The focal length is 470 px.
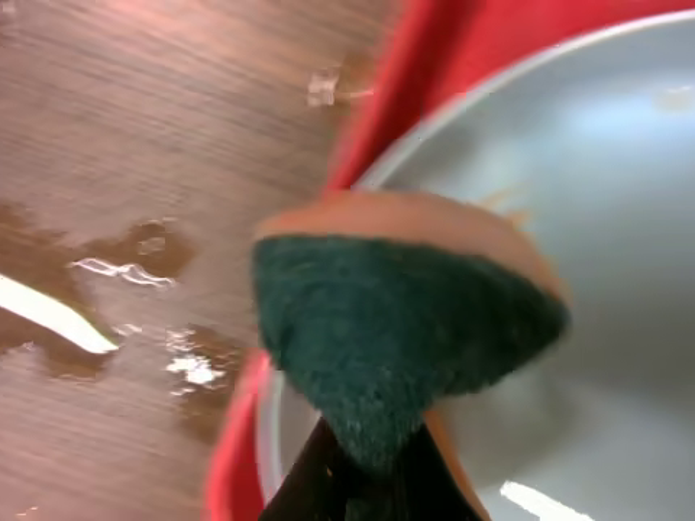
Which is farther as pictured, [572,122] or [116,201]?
[116,201]

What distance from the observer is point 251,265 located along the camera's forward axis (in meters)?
0.126

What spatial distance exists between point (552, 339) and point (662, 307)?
0.095ft

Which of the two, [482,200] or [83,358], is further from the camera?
[83,358]

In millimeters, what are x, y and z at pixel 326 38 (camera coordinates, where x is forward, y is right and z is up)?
(111, -5, 52)

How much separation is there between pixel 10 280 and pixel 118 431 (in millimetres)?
52

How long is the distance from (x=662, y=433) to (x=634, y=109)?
0.276ft

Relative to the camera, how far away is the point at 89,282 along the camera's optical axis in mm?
131

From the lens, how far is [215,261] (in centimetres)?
12.7

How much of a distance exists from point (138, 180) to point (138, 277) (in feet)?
0.085

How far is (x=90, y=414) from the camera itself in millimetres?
141

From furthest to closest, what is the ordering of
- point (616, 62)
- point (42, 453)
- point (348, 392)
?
point (42, 453) > point (616, 62) > point (348, 392)

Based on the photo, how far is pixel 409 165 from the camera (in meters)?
0.100

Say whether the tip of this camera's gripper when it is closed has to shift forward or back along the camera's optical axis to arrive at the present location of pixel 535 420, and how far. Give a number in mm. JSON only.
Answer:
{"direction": "forward", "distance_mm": 24}

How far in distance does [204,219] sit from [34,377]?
0.071 m

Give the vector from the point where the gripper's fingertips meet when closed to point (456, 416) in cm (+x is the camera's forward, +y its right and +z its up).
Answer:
(2.2, 2.3, -0.5)

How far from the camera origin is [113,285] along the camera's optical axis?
0.130m

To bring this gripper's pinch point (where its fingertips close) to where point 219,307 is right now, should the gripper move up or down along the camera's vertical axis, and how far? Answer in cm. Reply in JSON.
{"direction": "up", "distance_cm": 2.1}

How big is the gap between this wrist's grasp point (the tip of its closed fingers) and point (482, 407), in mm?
37

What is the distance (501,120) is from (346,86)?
0.124 feet

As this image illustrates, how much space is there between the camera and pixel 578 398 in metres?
0.117

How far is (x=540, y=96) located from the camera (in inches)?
3.96

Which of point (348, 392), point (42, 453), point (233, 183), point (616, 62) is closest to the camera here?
point (348, 392)

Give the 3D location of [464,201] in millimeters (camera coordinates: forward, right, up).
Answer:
(105, 27, 13)

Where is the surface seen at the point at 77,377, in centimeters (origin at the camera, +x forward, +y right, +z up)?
(13.8, -7.7, -3.3)

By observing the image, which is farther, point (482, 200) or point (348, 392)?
point (482, 200)

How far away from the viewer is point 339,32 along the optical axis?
11.1 centimetres
